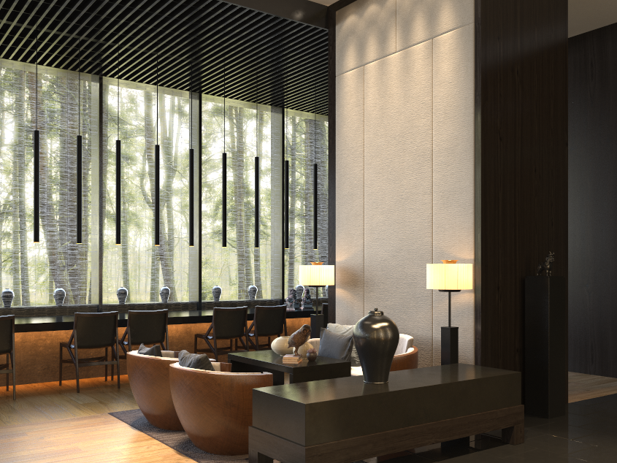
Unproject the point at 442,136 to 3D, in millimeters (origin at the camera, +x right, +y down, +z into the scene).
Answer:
(1205, -851, 5852)

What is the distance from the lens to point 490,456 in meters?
4.30

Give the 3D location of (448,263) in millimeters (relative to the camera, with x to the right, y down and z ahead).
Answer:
(1156, 263, 5322)

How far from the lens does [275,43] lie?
7.82 meters

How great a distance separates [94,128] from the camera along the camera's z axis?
8990 mm

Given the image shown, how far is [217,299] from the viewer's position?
10016 millimetres

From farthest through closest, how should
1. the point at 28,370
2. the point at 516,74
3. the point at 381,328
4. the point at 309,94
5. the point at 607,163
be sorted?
the point at 309,94
the point at 607,163
the point at 28,370
the point at 516,74
the point at 381,328

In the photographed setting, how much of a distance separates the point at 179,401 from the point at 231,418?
394mm

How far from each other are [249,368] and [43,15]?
4295 mm

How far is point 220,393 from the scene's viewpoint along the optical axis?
166 inches

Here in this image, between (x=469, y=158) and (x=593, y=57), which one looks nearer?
(x=469, y=158)

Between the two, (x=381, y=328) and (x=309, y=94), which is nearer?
(x=381, y=328)

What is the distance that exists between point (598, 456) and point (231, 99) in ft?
25.0

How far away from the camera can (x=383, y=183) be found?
6467mm

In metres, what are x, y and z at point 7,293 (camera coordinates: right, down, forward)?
(-3.85, 0.80, 8.24)

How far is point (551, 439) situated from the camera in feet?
15.5

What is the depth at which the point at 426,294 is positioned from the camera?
19.5 ft

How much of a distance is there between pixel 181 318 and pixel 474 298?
3843 millimetres

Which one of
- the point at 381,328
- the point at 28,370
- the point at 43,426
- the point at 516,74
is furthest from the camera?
the point at 28,370

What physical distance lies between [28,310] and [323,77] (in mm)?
5027

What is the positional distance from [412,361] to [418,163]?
1879 millimetres

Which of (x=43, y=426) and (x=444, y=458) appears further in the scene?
(x=43, y=426)

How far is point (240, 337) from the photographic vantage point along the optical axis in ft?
26.3
